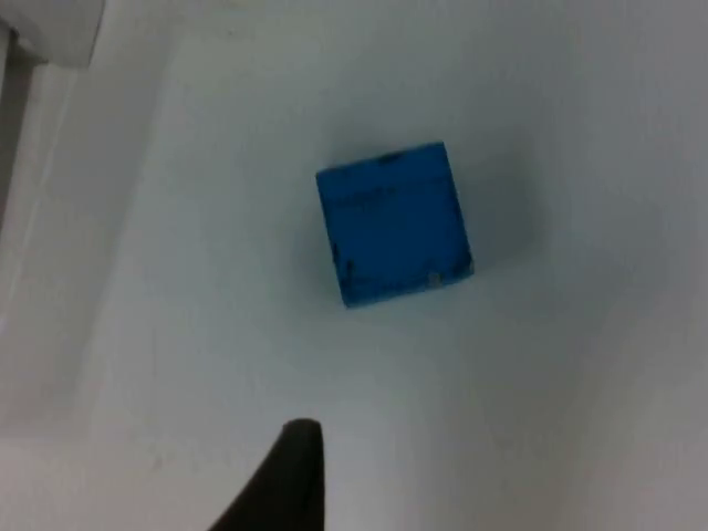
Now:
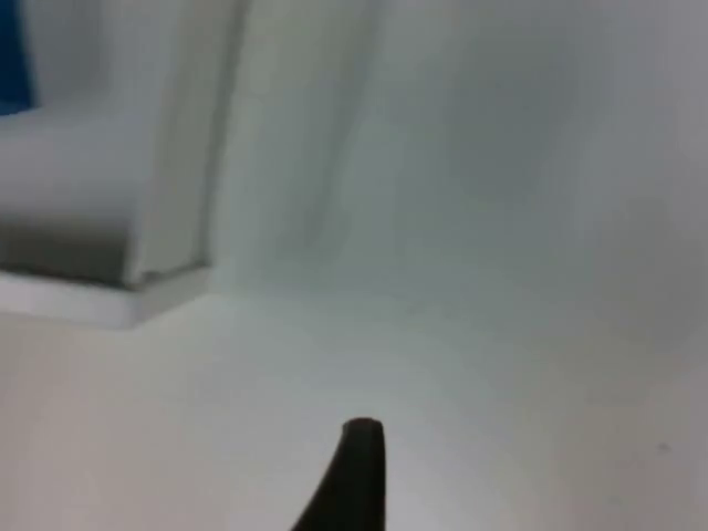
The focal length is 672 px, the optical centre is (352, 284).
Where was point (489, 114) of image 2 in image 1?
[248, 273]
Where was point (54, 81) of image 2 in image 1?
out of view
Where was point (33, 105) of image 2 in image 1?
out of view
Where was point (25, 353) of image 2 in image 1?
out of view
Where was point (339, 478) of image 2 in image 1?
on the gripper
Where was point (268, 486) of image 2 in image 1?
out of view
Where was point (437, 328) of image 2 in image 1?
[194, 464]
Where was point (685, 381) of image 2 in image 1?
[411, 516]
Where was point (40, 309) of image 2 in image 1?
out of view
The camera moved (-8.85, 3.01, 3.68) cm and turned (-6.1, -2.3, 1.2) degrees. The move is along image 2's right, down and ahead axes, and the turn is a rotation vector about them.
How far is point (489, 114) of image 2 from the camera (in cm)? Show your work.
Match in image 1: (248, 273)
Lens distortion: small
Without the rotation = (248, 273) rotated by (6.1, 2.3, -1.2) degrees = (274, 203)
Disparity in x = 274 - 489 = -215 px
Pixels from centre = 274 - 352 = -78 px
Depth = (focal length · move right - pixels from centre · move ahead) / disparity = (672 · (-8.85) - (-78) · 3.68) / (-215) = (-5947.2 - (-287.04)) / (-215) = -5660.16 / (-215) = 26.3 cm
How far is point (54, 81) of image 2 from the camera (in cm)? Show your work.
Match in image 1: out of view, so can't triangulate
Depth ≈ 27.4 cm
